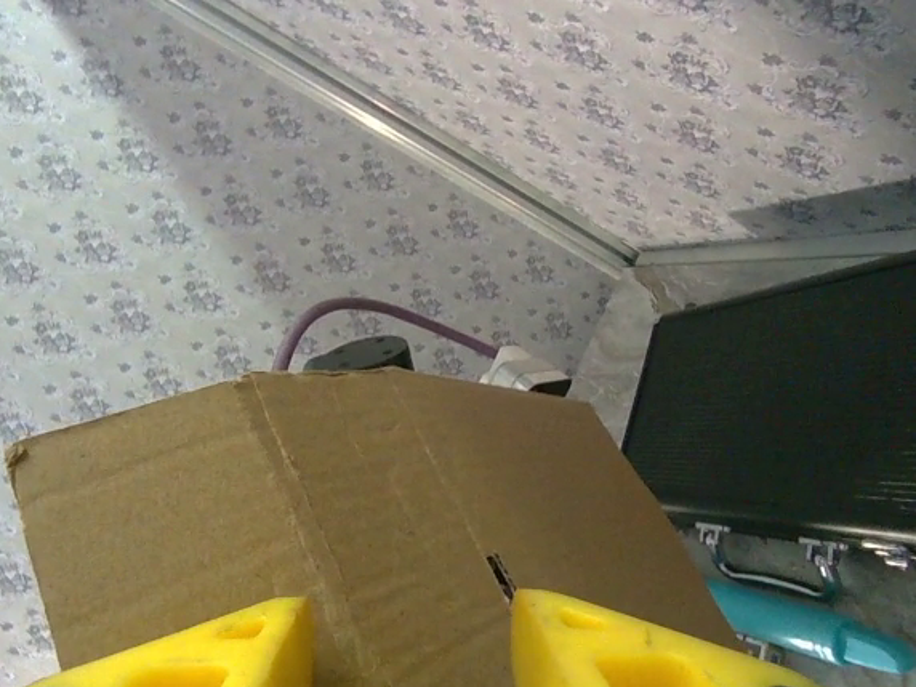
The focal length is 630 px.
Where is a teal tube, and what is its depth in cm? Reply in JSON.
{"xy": [814, 631], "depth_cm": 41.7}
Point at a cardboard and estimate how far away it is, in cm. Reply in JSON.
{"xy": [124, 537], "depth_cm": 11.4}
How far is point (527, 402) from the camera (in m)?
0.239
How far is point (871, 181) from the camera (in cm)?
48.9
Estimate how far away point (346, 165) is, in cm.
78.5
